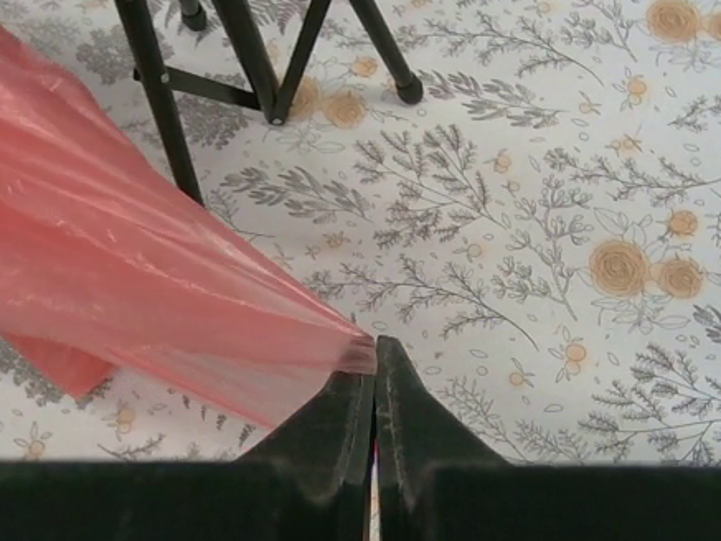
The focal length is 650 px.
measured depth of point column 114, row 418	42.6 centimetres
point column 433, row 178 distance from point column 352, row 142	6.4 centimetres
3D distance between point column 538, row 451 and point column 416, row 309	11.8 centimetres
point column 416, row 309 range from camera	43.0 centimetres
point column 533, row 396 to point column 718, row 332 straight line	12.9 centimetres
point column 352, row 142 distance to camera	46.7 centimetres
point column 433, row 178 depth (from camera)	45.5 centimetres
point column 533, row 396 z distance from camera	40.9 centimetres
